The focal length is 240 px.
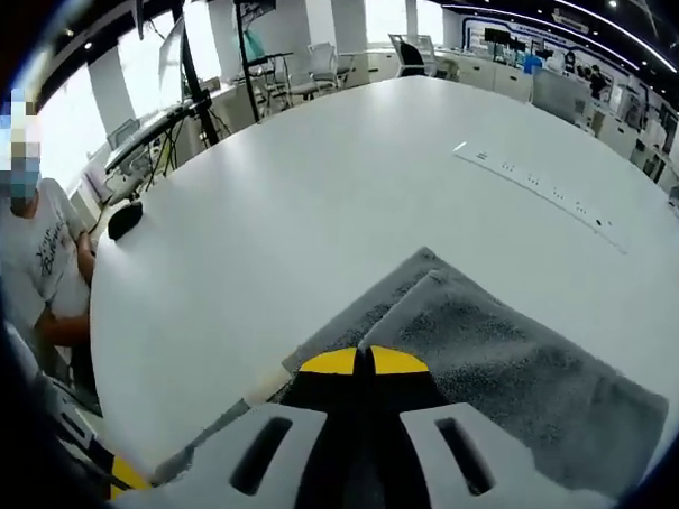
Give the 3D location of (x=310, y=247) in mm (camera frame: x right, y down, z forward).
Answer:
(-27, -7, 214)

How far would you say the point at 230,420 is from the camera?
121 mm

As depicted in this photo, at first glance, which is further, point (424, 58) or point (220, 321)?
point (424, 58)

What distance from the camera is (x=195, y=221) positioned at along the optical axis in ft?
0.90

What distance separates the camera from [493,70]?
56.20 inches

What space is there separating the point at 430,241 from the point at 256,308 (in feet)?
0.52

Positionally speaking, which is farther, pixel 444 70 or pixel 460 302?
pixel 444 70

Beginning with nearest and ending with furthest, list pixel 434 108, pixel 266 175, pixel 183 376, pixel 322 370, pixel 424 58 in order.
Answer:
pixel 322 370 → pixel 183 376 → pixel 266 175 → pixel 434 108 → pixel 424 58

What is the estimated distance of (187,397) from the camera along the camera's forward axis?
133 mm

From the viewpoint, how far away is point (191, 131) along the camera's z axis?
1.56 metres

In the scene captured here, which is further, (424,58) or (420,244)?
(424,58)

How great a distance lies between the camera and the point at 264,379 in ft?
0.47

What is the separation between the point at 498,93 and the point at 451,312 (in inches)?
102.61

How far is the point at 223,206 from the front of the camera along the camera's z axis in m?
0.28

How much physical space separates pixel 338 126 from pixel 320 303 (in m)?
0.35

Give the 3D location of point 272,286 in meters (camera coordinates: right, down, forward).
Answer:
(-0.057, 0.027, 0.193)

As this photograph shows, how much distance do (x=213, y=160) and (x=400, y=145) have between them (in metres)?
0.35

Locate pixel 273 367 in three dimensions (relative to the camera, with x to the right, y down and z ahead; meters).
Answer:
(-0.047, 0.079, 0.148)

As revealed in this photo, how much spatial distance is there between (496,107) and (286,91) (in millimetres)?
2538

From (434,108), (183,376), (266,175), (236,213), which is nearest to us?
(183,376)

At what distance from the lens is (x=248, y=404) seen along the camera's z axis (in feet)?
0.43

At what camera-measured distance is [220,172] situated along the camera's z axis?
35.5 centimetres

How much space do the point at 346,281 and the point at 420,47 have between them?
2837 millimetres
